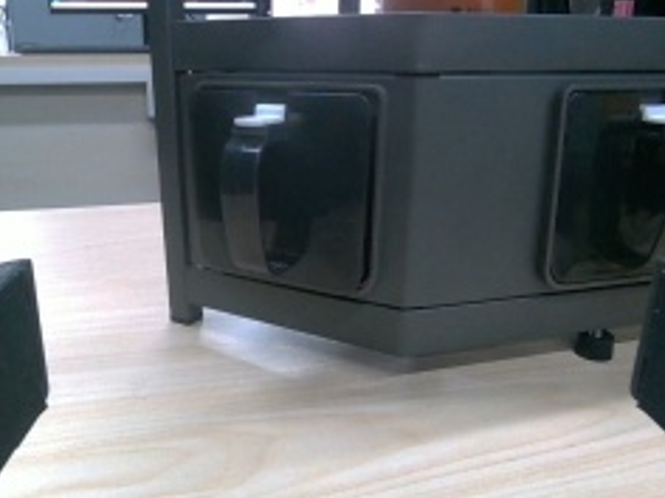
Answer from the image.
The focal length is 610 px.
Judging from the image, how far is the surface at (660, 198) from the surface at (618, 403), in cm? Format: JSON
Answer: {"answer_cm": 8.1}
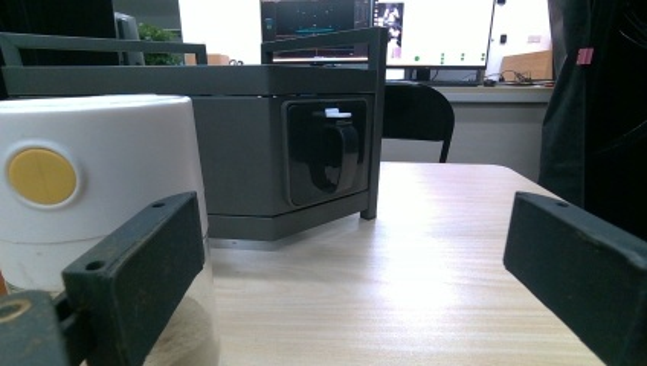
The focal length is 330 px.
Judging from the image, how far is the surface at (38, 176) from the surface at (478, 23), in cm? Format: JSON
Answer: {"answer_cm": 196.8}
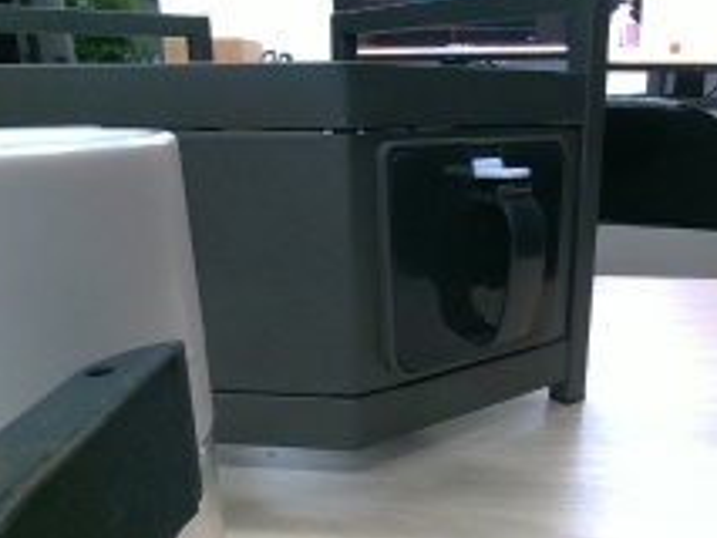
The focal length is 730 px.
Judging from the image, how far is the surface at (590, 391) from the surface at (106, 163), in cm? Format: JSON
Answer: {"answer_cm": 31.1}
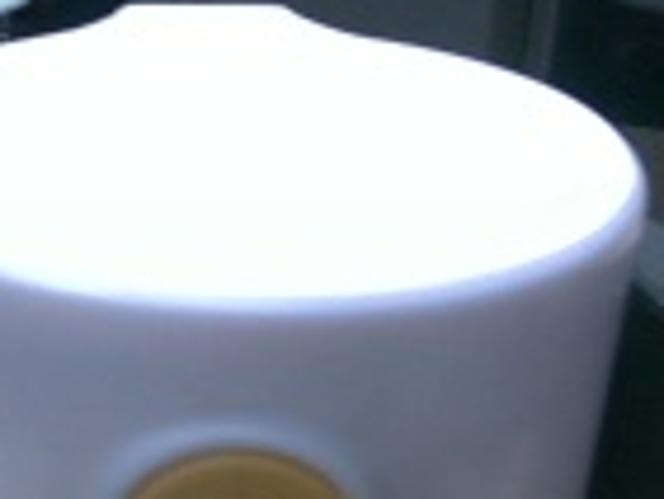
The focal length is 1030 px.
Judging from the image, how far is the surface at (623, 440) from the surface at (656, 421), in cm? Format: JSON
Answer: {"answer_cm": 0.5}
